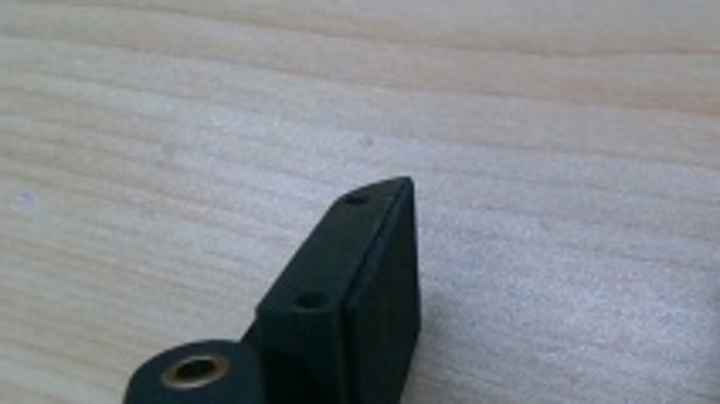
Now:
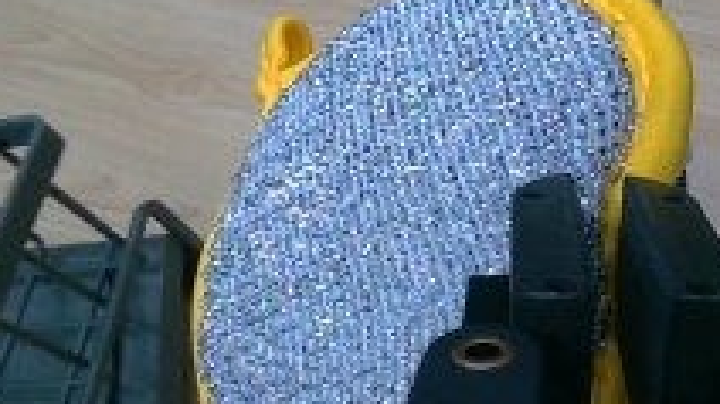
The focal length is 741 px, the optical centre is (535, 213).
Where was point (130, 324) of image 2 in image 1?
out of view
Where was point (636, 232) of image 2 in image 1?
on the gripper
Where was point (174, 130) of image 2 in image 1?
out of view
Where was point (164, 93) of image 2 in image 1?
out of view
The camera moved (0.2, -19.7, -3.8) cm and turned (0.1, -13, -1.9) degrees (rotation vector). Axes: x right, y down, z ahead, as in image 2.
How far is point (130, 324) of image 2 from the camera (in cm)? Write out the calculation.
Match in image 1: out of view, so can't triangulate
Estimated depth: about 23.7 cm
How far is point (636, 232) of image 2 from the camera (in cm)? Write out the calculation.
Match in image 1: it moves with the camera, so can't triangulate
Estimated depth: about 9.2 cm
